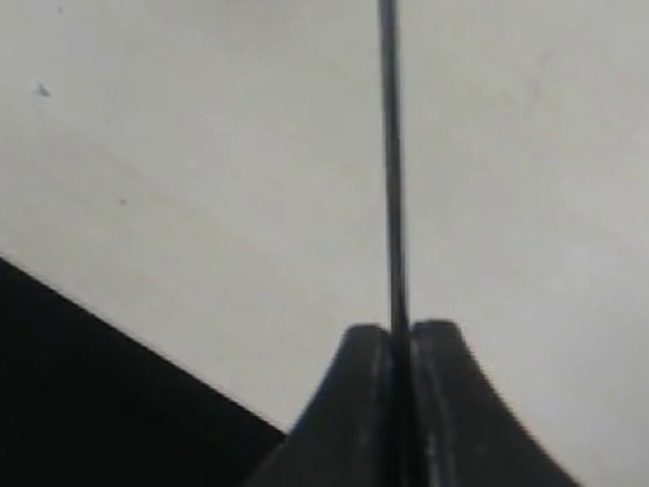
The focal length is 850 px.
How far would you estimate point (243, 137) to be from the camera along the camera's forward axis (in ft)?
0.778

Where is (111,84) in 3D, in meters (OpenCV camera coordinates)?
(-0.059, -0.044, 0.240)

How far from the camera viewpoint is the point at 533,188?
227 millimetres

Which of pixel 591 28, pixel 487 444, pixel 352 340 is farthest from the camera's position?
pixel 591 28

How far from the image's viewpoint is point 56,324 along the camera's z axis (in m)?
0.272

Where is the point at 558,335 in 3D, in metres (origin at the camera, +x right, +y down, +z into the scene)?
(0.065, 0.026, 0.237)

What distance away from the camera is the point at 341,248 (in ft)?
0.791

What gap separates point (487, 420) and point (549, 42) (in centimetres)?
15.0

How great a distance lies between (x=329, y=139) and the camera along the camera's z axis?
233 millimetres

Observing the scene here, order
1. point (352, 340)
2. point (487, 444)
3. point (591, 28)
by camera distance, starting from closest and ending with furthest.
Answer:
point (487, 444)
point (352, 340)
point (591, 28)

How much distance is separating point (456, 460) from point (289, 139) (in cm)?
16.1

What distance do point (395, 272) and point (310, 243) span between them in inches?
1.00

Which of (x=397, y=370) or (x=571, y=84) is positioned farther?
(x=571, y=84)

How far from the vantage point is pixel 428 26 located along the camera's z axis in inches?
8.67

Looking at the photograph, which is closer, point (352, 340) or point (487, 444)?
point (487, 444)

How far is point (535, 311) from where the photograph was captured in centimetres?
23.6

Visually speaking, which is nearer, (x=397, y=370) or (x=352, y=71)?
(x=397, y=370)

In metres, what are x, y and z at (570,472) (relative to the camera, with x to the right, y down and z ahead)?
(0.070, 0.065, 0.247)

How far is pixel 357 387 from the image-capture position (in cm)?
9.9

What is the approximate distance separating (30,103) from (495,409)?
19.2 cm

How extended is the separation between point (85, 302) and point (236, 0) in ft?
0.323

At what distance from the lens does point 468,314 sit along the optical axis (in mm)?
240
